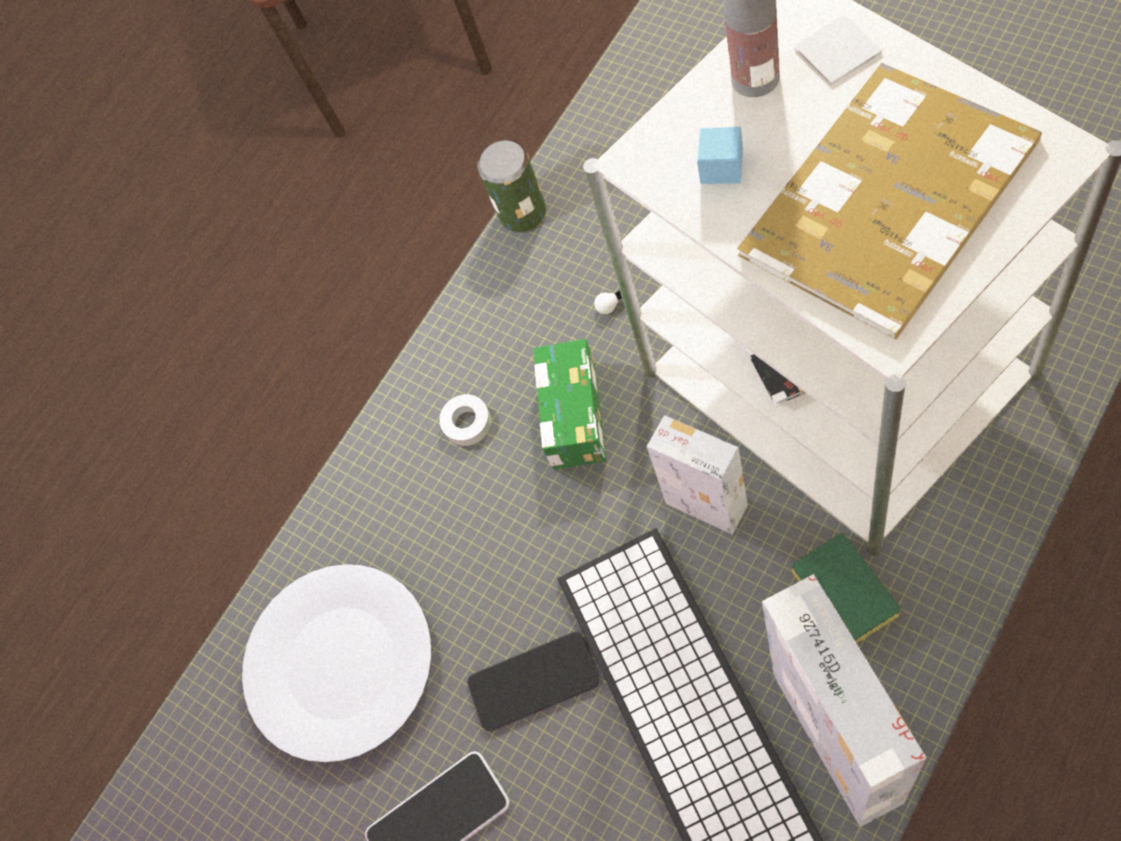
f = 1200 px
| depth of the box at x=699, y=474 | 126 cm |
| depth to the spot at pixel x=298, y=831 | 135 cm |
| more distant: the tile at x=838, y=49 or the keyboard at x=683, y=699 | the keyboard |
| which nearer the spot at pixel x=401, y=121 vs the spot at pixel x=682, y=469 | the spot at pixel x=682, y=469 |
